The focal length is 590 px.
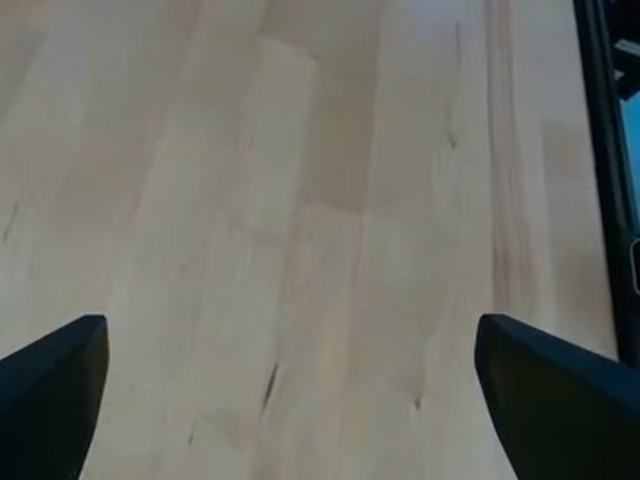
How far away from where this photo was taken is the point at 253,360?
32.5 cm

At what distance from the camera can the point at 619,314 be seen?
17.12 inches

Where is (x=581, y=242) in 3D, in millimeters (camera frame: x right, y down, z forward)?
(186, 2, 452)

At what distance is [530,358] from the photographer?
0.093 meters

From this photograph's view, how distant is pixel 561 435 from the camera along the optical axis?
87 mm

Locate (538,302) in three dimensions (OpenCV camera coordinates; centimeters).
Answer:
(14.3, 4.1, 41.4)

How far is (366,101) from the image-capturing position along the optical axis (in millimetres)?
439

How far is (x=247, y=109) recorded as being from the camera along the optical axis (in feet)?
1.306

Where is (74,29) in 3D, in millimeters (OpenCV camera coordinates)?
(-168, -144, 378)

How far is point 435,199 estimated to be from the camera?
421mm

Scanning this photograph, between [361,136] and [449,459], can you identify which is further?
[361,136]

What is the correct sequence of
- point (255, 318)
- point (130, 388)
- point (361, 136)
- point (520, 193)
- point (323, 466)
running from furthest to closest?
point (520, 193), point (361, 136), point (255, 318), point (323, 466), point (130, 388)

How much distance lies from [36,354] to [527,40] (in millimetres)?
540

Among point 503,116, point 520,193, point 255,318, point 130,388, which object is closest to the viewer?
point 130,388

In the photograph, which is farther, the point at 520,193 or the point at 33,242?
the point at 520,193

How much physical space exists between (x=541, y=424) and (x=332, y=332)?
0.261 m

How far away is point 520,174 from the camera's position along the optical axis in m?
0.461

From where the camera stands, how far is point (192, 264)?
0.336 m

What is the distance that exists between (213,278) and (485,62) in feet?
1.013

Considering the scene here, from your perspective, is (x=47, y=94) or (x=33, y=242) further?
(x=47, y=94)

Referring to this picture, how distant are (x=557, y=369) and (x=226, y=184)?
299 millimetres

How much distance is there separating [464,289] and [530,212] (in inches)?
3.71

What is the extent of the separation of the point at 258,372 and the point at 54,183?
0.162 meters
